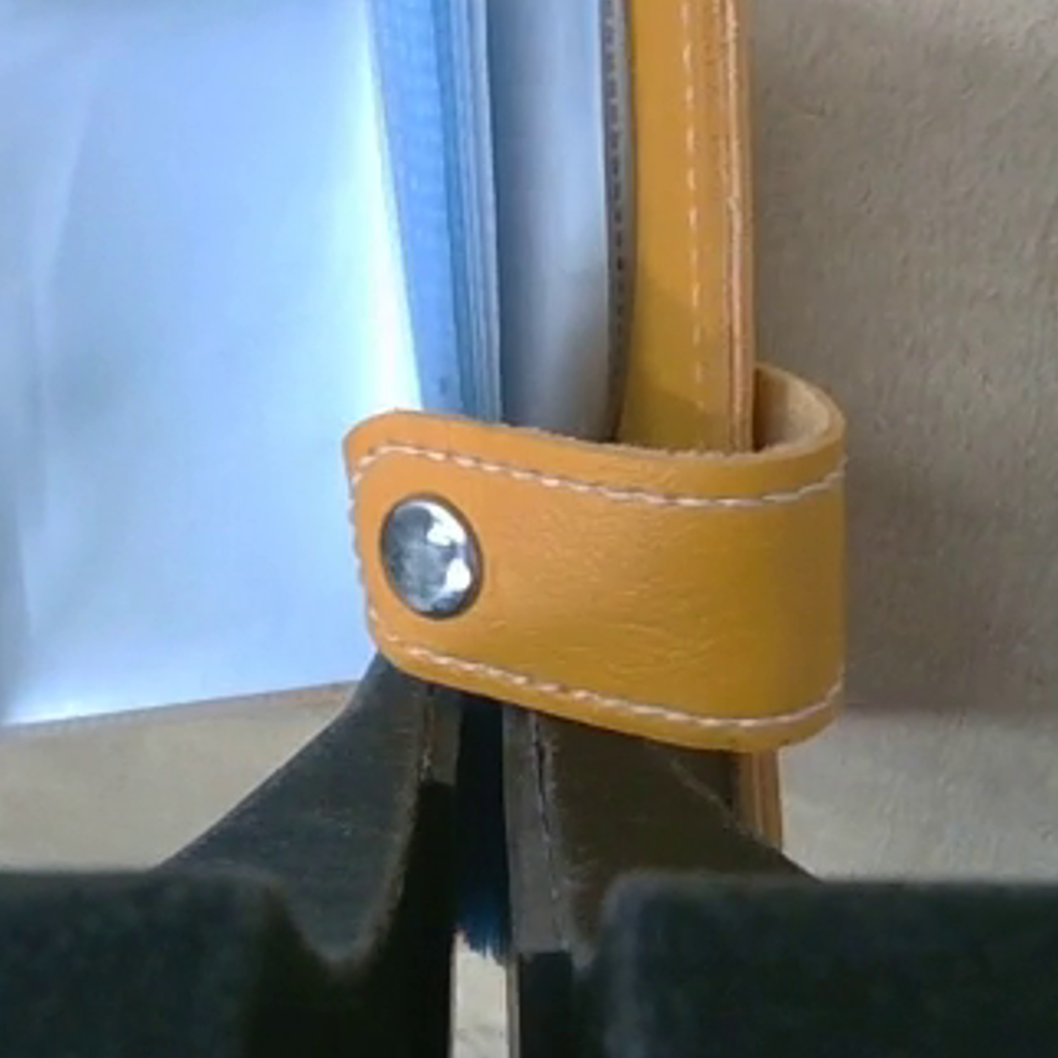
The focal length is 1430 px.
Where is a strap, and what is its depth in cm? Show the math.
Position in the image: (612, 593)
Edge pixels: (369, 608), (842, 547)
Apparent span = √((842 - 369)² + (608 - 547)²) = 477 px
Real span ≈ 3.4 cm
Depth = focal length · real span / apparent span = 1430 · 3.4 / 477 = 10.2 cm
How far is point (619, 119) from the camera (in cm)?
10.8
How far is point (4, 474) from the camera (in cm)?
12.6
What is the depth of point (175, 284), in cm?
12.0
